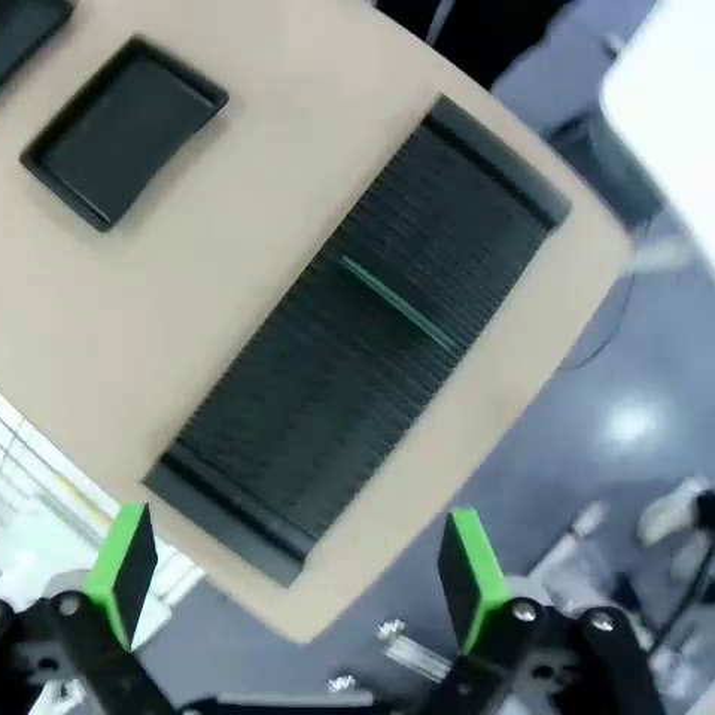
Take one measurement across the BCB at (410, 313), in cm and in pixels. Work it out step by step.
True size ≈ 13.9 cm
Edge pixels: (343, 258), (452, 348)
Size in the image = √((452 - 343)² + (348 - 258)²) = 141 px
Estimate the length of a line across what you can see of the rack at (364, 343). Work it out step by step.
True size ≈ 17.3 cm
Edge pixels: (291, 288), (431, 396)
Size in the image = √((431 - 291)² + (396 - 288)²) = 177 px
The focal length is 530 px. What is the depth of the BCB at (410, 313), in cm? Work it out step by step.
Depth = focal length · true size / size in the image = 530 · 13.9 / 141 = 52.2 cm
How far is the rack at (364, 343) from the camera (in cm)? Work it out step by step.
Depth = focal length · true size / size in the image = 530 · 17.3 / 177 = 51.8 cm
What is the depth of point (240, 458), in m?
0.506
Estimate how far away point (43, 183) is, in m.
0.474
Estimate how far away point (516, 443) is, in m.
1.466
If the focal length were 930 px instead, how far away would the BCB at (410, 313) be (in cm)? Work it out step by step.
Depth = focal length · true size / size in the image = 930 · 13.9 / 141 = 91.7 cm
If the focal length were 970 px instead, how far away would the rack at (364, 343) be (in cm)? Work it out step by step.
Depth = focal length · true size / size in the image = 970 · 17.3 / 177 = 94.8 cm
